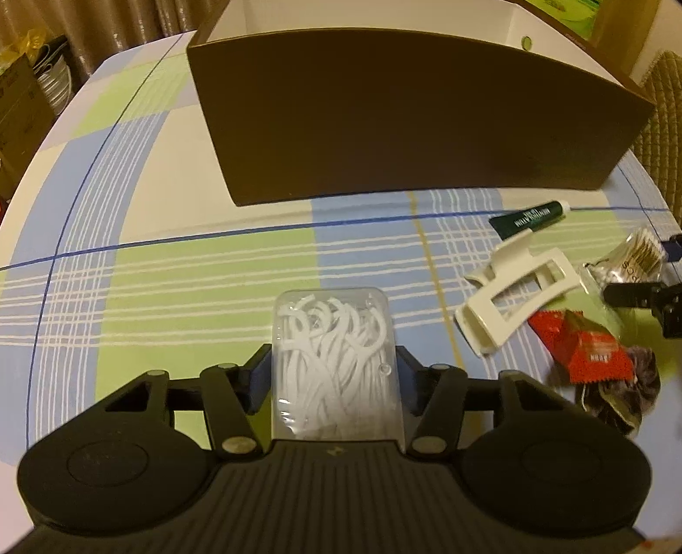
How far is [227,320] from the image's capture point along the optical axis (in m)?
0.172

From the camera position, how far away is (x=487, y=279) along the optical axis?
176mm

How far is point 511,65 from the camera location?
0.127 meters

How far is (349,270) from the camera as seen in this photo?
190 millimetres

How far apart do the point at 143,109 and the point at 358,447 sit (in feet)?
1.218

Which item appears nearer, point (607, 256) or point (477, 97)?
point (477, 97)

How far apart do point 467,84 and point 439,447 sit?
0.165 meters

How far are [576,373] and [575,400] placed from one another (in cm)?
4.6

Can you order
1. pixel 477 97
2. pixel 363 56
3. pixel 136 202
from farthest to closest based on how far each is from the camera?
1. pixel 136 202
2. pixel 477 97
3. pixel 363 56

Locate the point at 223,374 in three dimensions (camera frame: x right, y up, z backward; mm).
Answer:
(-36, -30, -94)

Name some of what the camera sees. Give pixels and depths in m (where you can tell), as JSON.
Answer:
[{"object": "red sachet", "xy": [581, 349], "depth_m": 0.129}, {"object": "woven chair", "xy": [663, 127]}]

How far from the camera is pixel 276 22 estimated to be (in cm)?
27.2

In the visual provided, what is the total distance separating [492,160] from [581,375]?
0.149 metres

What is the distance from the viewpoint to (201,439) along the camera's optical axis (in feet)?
0.441

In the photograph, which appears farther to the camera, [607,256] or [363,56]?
[607,256]

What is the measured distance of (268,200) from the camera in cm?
20.8

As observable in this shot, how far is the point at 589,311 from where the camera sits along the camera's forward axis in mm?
179

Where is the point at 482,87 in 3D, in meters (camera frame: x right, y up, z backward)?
(0.077, 0.102, -0.142)
